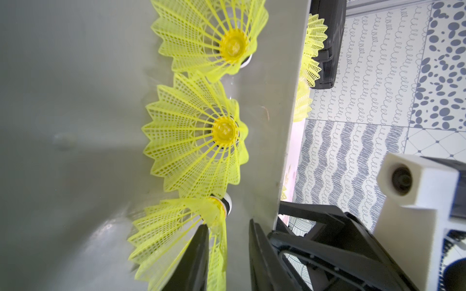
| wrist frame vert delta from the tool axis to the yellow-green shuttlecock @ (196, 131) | up by 4 centimetres |
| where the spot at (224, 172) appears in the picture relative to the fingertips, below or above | above |
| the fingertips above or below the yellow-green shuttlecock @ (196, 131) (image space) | below |
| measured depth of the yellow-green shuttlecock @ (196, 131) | 12 centimetres |
